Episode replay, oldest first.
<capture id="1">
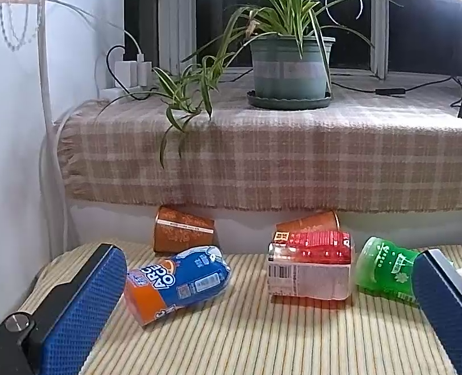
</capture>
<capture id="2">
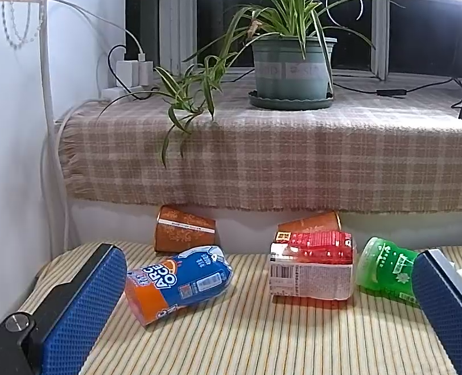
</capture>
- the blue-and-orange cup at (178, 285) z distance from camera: 0.374m
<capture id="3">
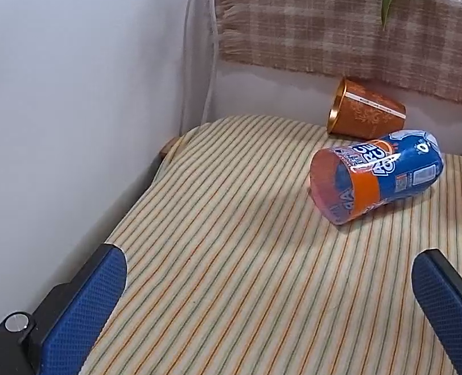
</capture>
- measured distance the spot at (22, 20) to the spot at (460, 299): 0.290m
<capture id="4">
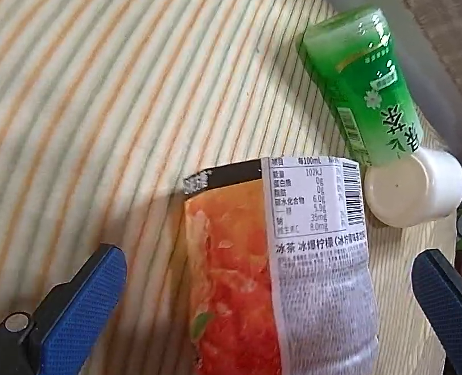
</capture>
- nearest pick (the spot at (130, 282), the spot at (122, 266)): the spot at (122, 266)
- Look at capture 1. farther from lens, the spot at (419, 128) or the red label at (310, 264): the spot at (419, 128)
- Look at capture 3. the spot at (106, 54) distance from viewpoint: 0.301m
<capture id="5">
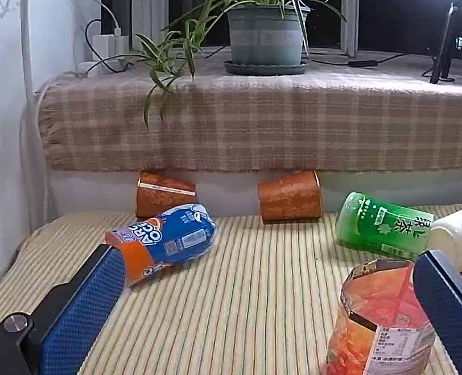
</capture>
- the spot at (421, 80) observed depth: 0.525m
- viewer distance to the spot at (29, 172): 0.511m
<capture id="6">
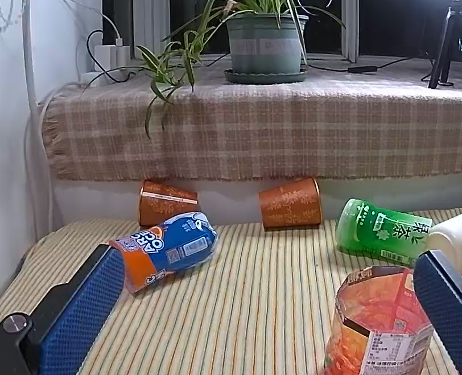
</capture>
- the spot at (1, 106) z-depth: 0.431m
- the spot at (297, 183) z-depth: 0.493m
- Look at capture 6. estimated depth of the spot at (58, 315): 0.077m
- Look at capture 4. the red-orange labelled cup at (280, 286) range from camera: 0.115m
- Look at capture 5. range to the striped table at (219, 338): 0.309m
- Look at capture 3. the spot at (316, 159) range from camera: 0.299m
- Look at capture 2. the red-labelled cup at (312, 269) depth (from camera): 0.372m
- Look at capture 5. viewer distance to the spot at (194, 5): 1.121m
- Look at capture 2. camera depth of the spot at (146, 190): 0.524m
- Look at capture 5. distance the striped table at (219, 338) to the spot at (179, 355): 0.042m
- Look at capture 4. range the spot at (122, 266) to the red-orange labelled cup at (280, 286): 0.054m
